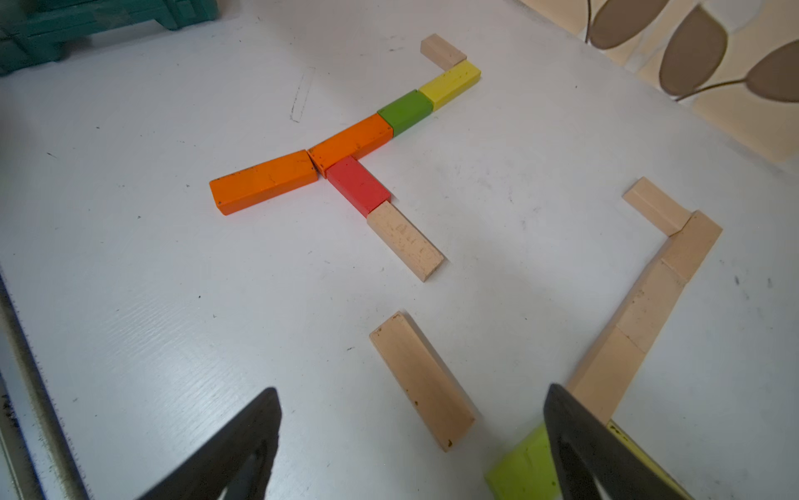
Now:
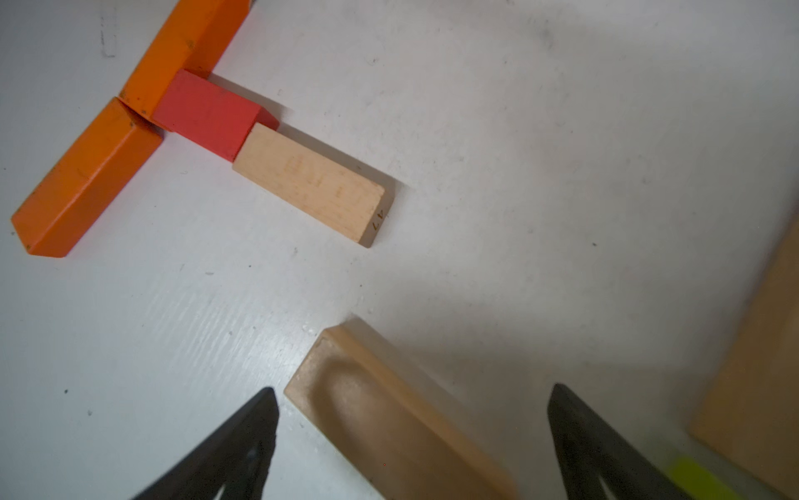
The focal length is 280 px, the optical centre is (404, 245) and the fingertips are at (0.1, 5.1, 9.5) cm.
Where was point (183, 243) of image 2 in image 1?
[315, 240]
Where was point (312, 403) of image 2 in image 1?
[383, 346]
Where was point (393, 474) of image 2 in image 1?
[418, 390]
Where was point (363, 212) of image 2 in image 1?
[430, 264]
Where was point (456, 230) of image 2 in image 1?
[467, 290]
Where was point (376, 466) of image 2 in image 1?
[410, 384]
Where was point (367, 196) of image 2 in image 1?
[434, 258]
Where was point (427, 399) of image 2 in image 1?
[436, 365]
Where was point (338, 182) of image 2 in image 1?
[422, 245]
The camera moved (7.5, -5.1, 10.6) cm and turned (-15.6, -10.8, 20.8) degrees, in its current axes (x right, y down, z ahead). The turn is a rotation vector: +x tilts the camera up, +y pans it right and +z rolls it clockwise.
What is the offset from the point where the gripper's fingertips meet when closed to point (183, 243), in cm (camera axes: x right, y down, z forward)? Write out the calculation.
In image 1: (315, 240)
Lens distortion: small
Corrected for the turn = (315, 240) rotated by (15.6, 10.8, -20.8) degrees = (358, 188)
Disparity in x = 358 - 183 = 175 px
Pixels from centre = 358 - 404 = -46 px
Depth = (focal length * move right - pixels from centre * move ahead) / disparity = (280 * 7.5 - (-46) * 10.6) / 175 = (2100 - (-487.6)) / 175 = 2587.6 / 175 = 14.8 cm
Right of the camera = (x - centre x) * depth / focal length = (183 - 404) * 14.8 / 280 = -11.7 cm
Down from the camera = (y - centre y) * depth / focal length = (243 - 245) * 14.8 / 280 = -0.1 cm
Offset = (right, down, depth) - fingertips = (-11.7, -0.1, 14.8) - (0.1, 5.1, 9.5) = (-11.8, -5.2, 5.3) cm
Between the fingers? no
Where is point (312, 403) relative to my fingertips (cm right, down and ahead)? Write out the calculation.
In image 1: (383, 346)
Lens distortion: small
Corrected for the turn = (383, 346) rotated by (15.6, 10.8, -20.8) degrees = (457, 259)
Disparity in x = 457 - 312 = 145 px
Pixels from centre = 457 - 404 = 53 px
Depth = (focal length * move right - pixels from centre * move ahead) / disparity = (280 * 7.5 - 53 * 10.6) / 145 = (2100 - 561.8) / 145 = 1538.2 / 145 = 10.6 cm
Right of the camera: about -3.5 cm
Down from the camera: about 5.6 cm
Offset = (right, down, depth) - fingertips = (-3.5, 5.6, 10.6) - (0.1, 5.1, 9.5) = (-3.6, 0.5, 1.1) cm
Between the fingers? maybe
